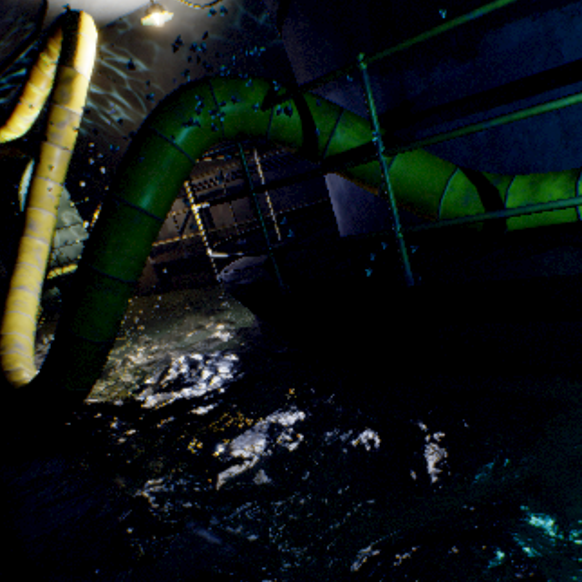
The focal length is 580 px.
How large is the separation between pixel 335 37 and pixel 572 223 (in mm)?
2761

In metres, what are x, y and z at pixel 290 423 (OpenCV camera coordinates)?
(0.00, 0.91, 3.74)

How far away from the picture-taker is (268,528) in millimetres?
2816

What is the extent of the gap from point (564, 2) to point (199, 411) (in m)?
3.69

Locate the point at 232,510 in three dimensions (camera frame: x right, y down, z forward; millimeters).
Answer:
(-319, 1231, 3051)

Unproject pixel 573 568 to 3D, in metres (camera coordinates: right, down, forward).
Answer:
(0.97, 0.95, 1.79)

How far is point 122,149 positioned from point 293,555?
507 inches

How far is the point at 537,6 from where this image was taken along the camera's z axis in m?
4.08

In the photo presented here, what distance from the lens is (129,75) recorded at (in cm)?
1193

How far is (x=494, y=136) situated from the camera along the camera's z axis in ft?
14.8

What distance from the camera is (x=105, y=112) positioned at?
43.8 feet

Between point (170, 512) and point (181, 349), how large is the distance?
366 cm

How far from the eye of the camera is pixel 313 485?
120 inches

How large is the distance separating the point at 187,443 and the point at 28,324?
3.91 meters

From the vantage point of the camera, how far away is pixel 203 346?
6.57 metres

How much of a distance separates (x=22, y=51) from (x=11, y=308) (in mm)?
5272

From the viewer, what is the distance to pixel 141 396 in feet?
16.6

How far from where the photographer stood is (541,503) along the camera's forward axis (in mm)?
2190
